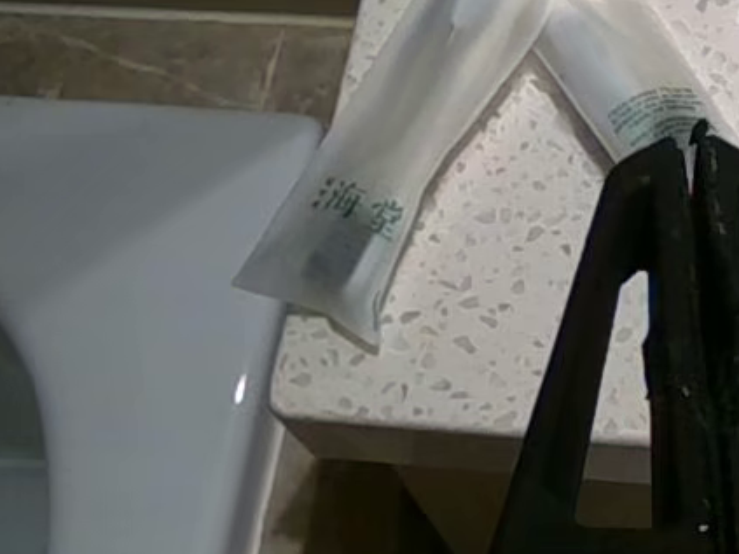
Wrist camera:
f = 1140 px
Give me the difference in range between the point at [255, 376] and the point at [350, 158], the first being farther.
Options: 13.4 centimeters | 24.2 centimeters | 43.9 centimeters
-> 24.2 centimeters
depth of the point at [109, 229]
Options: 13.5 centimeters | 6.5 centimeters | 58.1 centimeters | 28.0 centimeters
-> 58.1 centimeters
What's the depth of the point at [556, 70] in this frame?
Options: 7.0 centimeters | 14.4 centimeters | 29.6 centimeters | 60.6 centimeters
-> 29.6 centimeters
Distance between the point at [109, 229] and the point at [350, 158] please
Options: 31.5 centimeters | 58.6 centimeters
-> 31.5 centimeters
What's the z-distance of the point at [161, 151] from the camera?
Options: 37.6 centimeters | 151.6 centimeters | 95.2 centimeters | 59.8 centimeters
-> 59.8 centimeters
